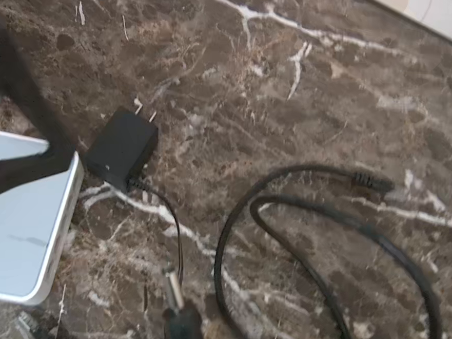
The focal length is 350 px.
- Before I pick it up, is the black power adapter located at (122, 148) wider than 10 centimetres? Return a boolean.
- False
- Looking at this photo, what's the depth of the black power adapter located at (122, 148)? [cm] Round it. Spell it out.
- Twenty-six centimetres
